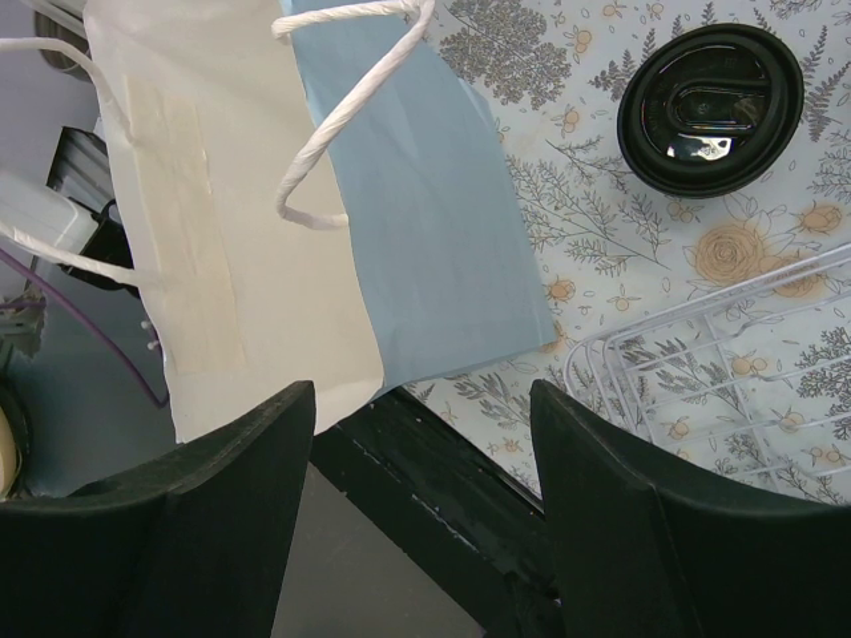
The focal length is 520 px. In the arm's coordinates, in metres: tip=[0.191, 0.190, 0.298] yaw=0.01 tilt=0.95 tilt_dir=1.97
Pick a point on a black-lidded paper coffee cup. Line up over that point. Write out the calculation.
Black-lidded paper coffee cup: at (712, 91)
Going straight down, the gripper lands at: (601, 344)
Error right in the picture ≈ 0.073 m
Error up in the picture ≈ 0.139 m
Picture right, in the arm's axes = (cos(yaw), sin(yaw)) = (cos(0.01), sin(0.01)) = (1.000, 0.010)
Picture up, in the arm's axes = (-sin(yaw), cos(yaw)) = (-0.010, 1.000)
Move = error right × picture right + error up × picture up = 0.073 × (1.000, 0.010) + 0.139 × (-0.010, 1.000) = (0.072, 0.140) m
Target = tip + move = (0.191, 0.190) + (0.072, 0.140) = (0.263, 0.330) m
Distance to move = √(0.072² + 0.140²) = 0.157 m
Lined up already (within 0.02 m)? 0.157 ≥ 0.02, so no
